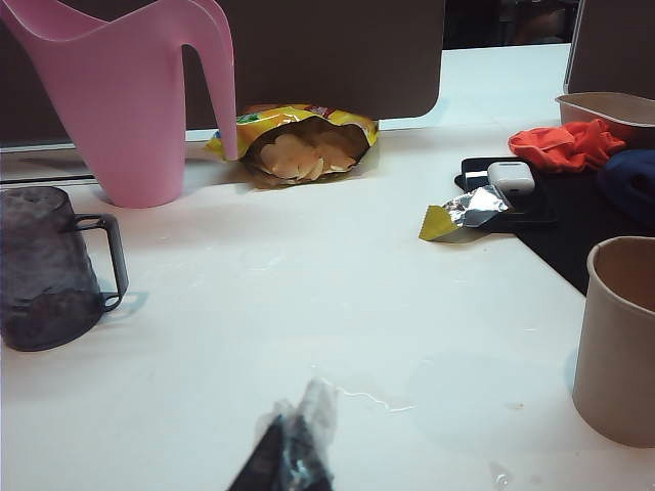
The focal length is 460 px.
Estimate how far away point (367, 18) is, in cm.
63.5
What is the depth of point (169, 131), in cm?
49.9
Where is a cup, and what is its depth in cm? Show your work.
Pixel: (615, 372)
Edge pixels: (614, 238), (614, 440)
Span in pixels = 440 - 238 = 202 px
Physical span ≈ 10.9 cm
Distance = focal length · physical span / span in pixels = 460 · 10.9 / 202 = 24.8 cm
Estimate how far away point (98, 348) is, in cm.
34.1
